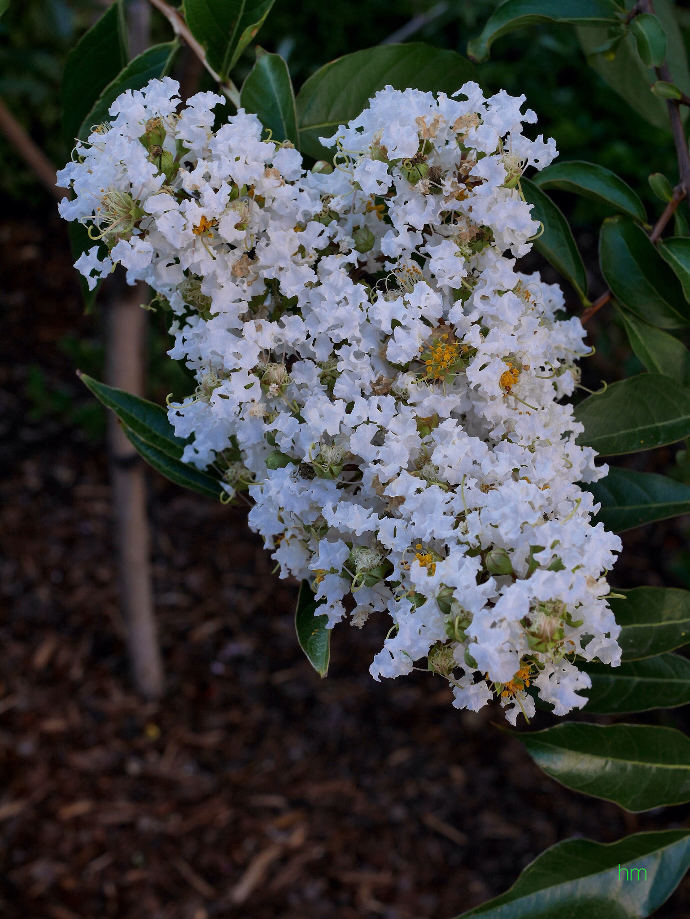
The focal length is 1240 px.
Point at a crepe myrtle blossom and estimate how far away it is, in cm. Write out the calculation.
Pixel: (376, 368)
Edge pixels: (174, 83), (583, 703)
Size in the image = √((583 − 174)² + (703 − 83)²) = 743 px
Actual size ≈ 22.2 cm
Depth = focal length × actual size ÷ size in the image = 1240 × 22.2 ÷ 743 = 37.0 cm
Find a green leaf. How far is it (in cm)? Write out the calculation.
Pixel: (367, 80)
Edge pixels: (297, 115), (455, 52)
Size in the image = √((455 − 297)² + (115 − 52)²) = 170 px
Actual size ≈ 6.0 cm
Depth = focal length × actual size ÷ size in the image = 1240 × 6.0 ÷ 170 = 43.8 cm
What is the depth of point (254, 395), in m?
0.374
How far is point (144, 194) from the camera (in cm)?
37.0
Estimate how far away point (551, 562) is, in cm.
34.0
